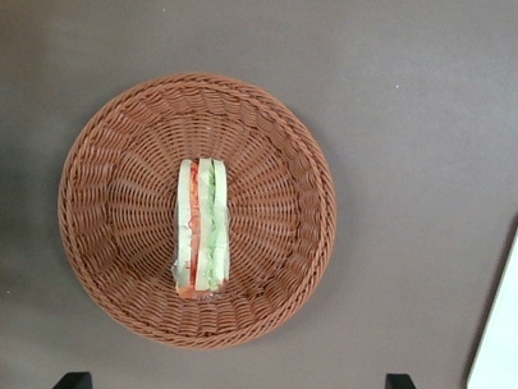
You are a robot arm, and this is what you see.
[request] Tell me: which way should the gripper move sideways to line up with the sandwich, left or right?
[reply] Left.
[request] To get the basket at (118, 183) onto the sandwich, is the required image direction down or up?
[reply] Down.
[request] Would a person carrying the sandwich over to the basket at (118, 183) have to move it toward the right or the left side of the photo?
[reply] Left.
